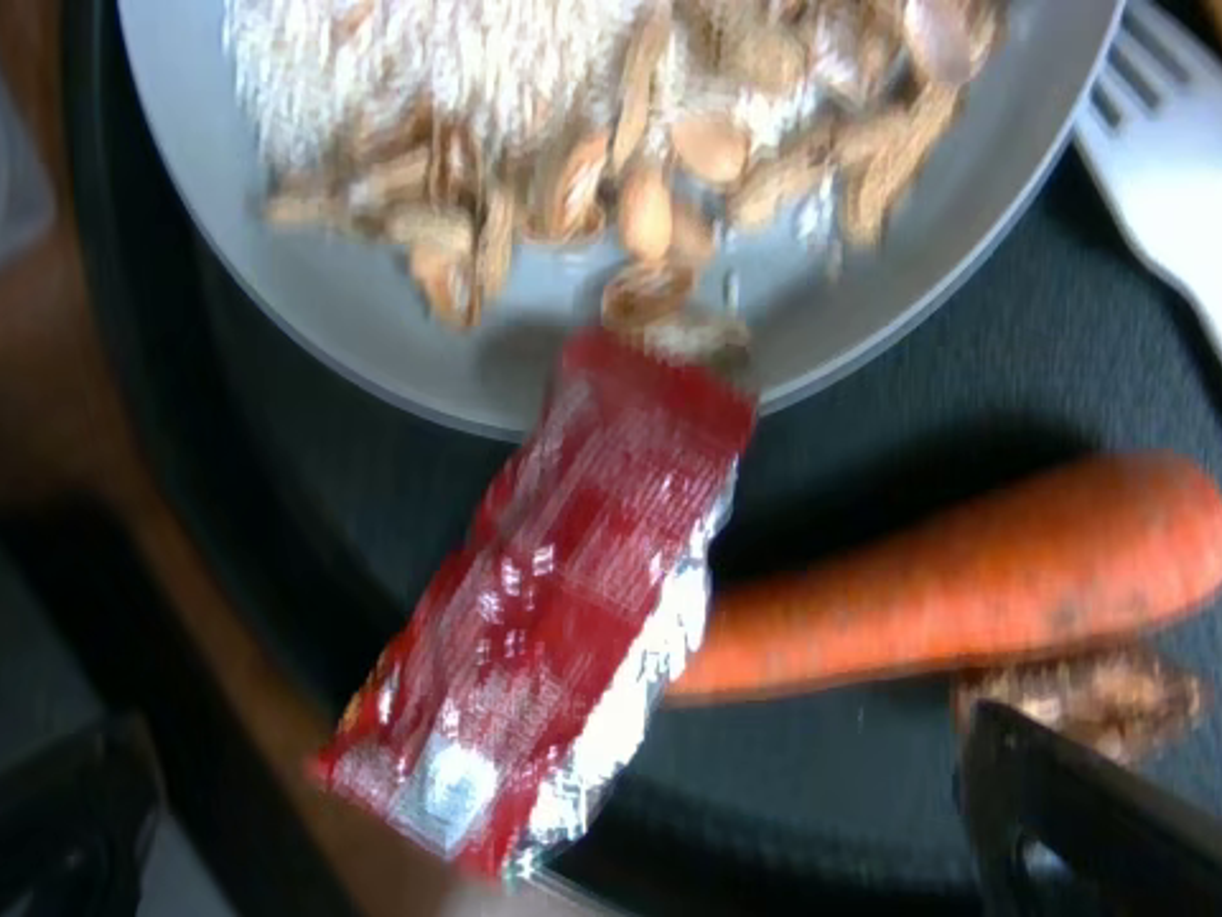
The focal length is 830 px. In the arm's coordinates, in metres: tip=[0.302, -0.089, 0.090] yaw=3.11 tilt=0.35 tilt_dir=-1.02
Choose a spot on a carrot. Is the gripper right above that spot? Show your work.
Carrot: pixel (1080, 559)
Where the gripper would land: (617, 608)
Gap right in the picture ≈ 0.081 m
Gap up in the picture ≈ 0.008 m
Picture right, in the arm's axes = (cos(yaw), sin(yaw)) = (cos(3.11), sin(3.11)) = (-1.000, 0.032)
Picture up, in the arm's axes = (-sin(yaw), cos(yaw)) = (-0.032, -1.000)
Move = gap right × picture right + gap up × picture up = 0.081 × (-1.000, 0.032) + 0.008 × (-0.032, -1.000) = (-0.081, -0.005) m
Target = tip + move = (0.302, -0.089) + (-0.081, -0.005) = (0.221, -0.094) m
Length of the move = √((-0.081)² + (-0.005)²) = 0.081 m
Lined up (within 0.02 m)? 0.081 ≥ 0.02, so no
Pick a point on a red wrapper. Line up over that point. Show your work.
Red wrapper: pixel (594, 576)
Where the gripper would land: (617, 608)
Gap right in the picture ≈ -0.004 m
Gap up in the picture ≈ 0.005 m
Picture right, in the arm's axes = (cos(yaw), sin(yaw)) = (cos(3.11), sin(3.11)) = (-1.000, 0.032)
Picture up, in the arm's axes = (-sin(yaw), cos(yaw)) = (-0.032, -1.000)
Move = gap right × picture right + gap up × picture up = -0.004 × (-1.000, 0.032) + 0.005 × (-0.032, -1.000) = (0.004, -0.005) m
Target = tip + move = (0.302, -0.089) + (0.004, -0.005) = (0.306, -0.094) m
Length of the move = √(0.004² + (-0.005)²) = 0.006 m
Already lined up (within 0.02 m)? 0.006 < 0.02, so yes
